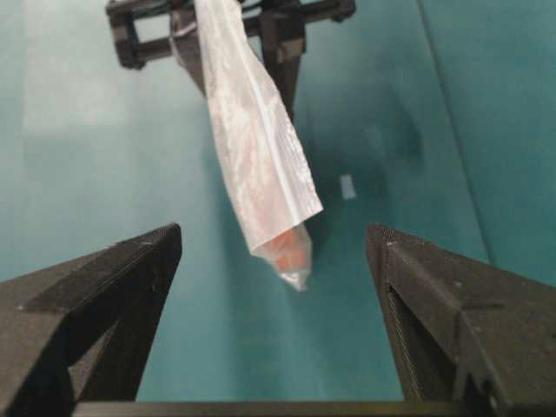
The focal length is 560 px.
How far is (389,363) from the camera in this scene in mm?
372

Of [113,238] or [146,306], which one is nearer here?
[146,306]

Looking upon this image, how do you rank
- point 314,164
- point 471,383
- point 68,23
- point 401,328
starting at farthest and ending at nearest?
point 68,23 → point 314,164 → point 401,328 → point 471,383

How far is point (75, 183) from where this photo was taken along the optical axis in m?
0.44

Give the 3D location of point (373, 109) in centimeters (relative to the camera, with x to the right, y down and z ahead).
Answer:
(7.6, -8.2, 43.2)

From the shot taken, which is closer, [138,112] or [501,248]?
[501,248]

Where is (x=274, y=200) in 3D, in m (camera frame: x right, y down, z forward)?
(0.000, -0.007, 0.219)

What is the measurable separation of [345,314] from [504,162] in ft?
0.53

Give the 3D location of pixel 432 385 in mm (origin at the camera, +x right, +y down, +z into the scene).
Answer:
(32, 34, 115)

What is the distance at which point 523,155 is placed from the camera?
409mm

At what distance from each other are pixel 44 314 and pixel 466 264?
7.7 cm

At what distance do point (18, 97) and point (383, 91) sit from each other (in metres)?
0.30

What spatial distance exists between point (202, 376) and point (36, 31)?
12.96 inches

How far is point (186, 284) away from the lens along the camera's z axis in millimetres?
403

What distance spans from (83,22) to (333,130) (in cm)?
23.9

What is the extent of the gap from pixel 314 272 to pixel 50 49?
29.7 centimetres

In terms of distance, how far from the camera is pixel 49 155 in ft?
1.47

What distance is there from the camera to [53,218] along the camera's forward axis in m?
0.43

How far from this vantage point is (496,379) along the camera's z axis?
0.08 metres

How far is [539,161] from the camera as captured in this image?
406mm

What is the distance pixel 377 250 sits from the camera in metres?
0.14

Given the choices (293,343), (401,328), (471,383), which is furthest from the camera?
(293,343)

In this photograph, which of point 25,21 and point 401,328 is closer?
point 401,328
